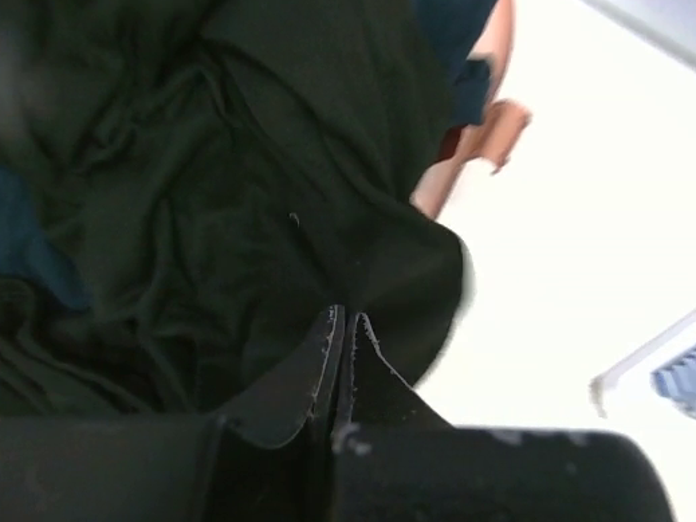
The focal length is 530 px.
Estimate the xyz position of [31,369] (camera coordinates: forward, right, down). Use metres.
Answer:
(0.256, -0.153, 0.052)

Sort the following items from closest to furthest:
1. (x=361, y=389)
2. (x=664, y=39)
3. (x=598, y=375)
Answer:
(x=361, y=389), (x=598, y=375), (x=664, y=39)

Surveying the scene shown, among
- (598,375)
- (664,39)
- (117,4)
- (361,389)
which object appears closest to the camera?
(361,389)

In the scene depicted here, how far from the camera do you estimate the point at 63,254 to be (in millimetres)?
247

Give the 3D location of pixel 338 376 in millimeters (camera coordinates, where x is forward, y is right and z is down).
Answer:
(96, -2, 21)

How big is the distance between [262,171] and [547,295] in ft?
0.869

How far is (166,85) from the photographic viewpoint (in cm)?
23.5

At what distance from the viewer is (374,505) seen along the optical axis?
0.100ft

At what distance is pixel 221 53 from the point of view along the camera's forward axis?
0.756 feet

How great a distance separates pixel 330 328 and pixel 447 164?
17.4 cm

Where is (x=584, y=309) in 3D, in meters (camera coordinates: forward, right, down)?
(0.407, 0.185, 0.038)

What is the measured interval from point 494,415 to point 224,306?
0.248 metres

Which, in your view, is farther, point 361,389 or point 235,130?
point 235,130

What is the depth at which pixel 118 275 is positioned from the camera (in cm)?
23.6

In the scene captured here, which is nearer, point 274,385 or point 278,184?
point 274,385

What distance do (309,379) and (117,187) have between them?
0.182 m

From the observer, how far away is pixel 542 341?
0.402 m

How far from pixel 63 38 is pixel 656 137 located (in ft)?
1.384

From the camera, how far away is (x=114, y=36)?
229 mm

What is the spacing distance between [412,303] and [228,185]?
98 millimetres

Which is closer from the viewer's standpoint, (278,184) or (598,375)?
(278,184)

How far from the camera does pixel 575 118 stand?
1.357ft

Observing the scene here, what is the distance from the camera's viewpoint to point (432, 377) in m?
0.391
